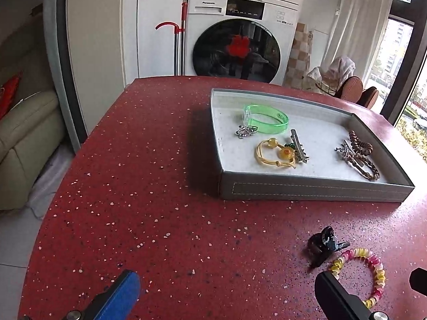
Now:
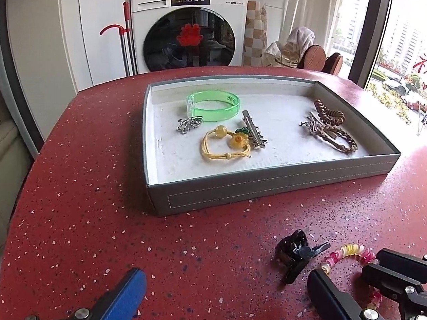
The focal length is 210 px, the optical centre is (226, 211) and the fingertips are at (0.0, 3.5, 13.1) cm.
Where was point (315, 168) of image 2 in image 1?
[344, 185]
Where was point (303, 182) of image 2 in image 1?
[333, 195]
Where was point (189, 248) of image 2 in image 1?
[242, 227]
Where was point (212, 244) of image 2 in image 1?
[260, 228]
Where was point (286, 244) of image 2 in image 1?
[317, 238]
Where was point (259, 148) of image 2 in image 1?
[302, 162]
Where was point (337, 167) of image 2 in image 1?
[361, 188]
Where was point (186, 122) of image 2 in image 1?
[244, 129]
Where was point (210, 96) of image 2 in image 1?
[263, 111]
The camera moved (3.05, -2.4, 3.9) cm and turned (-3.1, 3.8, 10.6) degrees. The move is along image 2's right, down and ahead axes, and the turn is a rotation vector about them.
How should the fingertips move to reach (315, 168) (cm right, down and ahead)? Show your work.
In image 1: (344, 185)
Lens distortion: too large to triangulate
Depth ~ 16.4 cm
Right of the camera ~ 7.6 cm
Down from the camera ~ -3.6 cm
From the fingertips = (right, down, depth) - fingertips = (7.6, -3.6, 16.4) - (0.0, 3.5, 13.1) = (7.6, -7.1, 3.3) cm
Is that point where the fingertips would close? no
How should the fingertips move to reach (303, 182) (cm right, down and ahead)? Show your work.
In image 1: (333, 195)
Lens distortion: too large to triangulate
Depth ~ 17.9 cm
Right of the camera ~ 7.0 cm
Down from the camera ~ -2.6 cm
From the fingertips = (right, down, depth) - fingertips = (7.0, -2.6, 17.9) - (0.0, 3.5, 13.1) = (7.0, -6.1, 4.8) cm
Is that point where the fingertips would close? no
